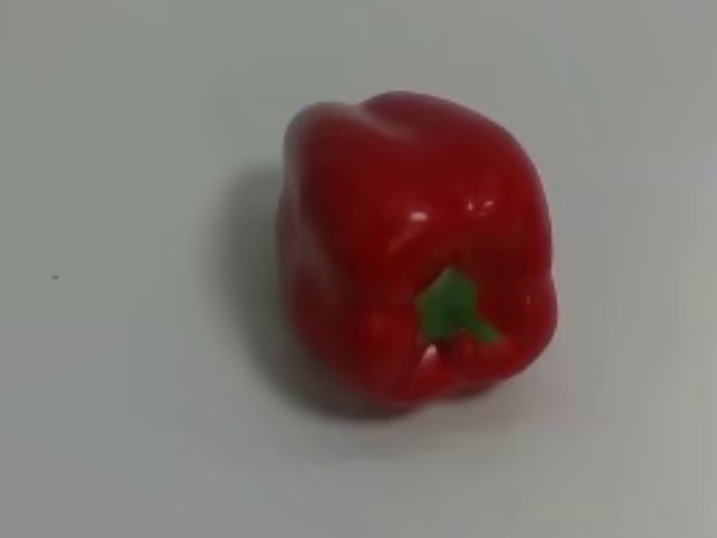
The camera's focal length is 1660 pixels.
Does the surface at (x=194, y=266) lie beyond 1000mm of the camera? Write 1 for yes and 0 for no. 0
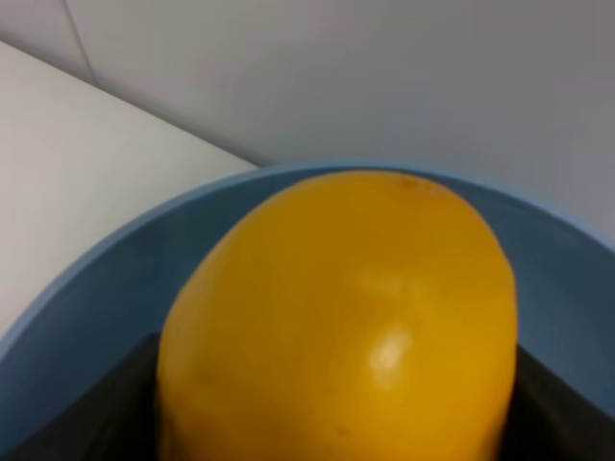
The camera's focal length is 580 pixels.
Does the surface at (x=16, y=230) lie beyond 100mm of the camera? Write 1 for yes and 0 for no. 1
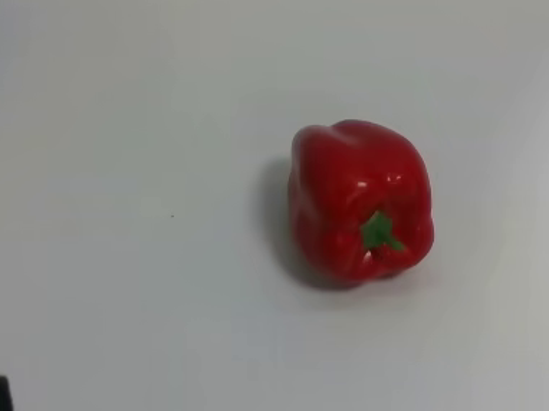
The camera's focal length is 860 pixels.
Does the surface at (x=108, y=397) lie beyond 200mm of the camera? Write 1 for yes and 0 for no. 1
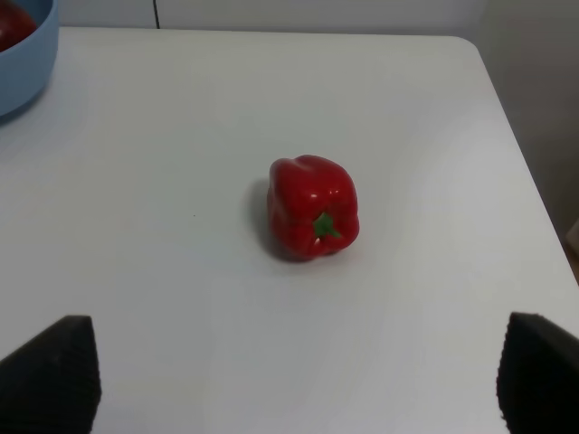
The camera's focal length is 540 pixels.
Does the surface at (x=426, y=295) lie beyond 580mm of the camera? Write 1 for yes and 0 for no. 0
